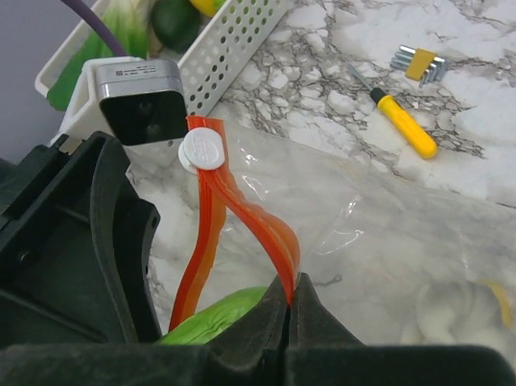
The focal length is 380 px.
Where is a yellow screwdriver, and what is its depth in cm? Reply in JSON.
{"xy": [406, 124], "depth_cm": 37.4}
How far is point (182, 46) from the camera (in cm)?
50.6
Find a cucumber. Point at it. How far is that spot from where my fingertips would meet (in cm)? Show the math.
Where the fingertips would meet: pixel (293, 281), depth ≈ 14.9 cm
Cucumber: pixel (175, 18), depth ≈ 48.7 cm
Ahead = object depth - fingertip depth = 48.7 - 14.9 = 33.8 cm
Right of the fingertips ≈ -16.8 cm
Down from the fingertips ≈ -29.9 cm
Distance = sqrt(ahead^2 + right^2 + down^2) = sqrt(33.8^2 + (-16.8)^2 + (-29.9)^2) = 48.2 cm
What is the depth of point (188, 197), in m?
0.45
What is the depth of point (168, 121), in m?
0.22
